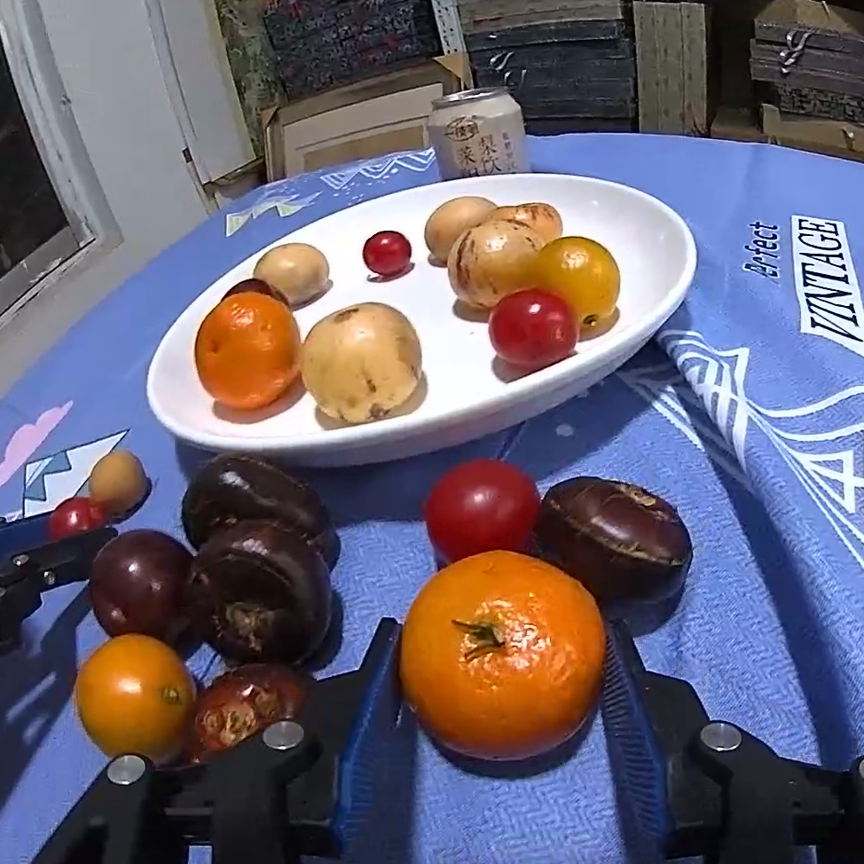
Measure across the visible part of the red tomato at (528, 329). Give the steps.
True span ≈ 3.0 cm
Edge pixels: (491, 342), (574, 314)
Apparent span = sqrt((574 - 491)^2 + (342 - 314)^2) = 88 px
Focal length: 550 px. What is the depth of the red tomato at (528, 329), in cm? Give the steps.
Distance = focal length * true span / apparent span = 550 * 3.0 / 88 = 18.8 cm
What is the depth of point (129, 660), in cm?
11.1
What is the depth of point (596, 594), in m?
0.123
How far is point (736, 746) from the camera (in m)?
0.070
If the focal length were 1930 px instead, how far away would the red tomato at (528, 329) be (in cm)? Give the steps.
Distance = focal length * true span / apparent span = 1930 * 3.0 / 88 = 65.8 cm
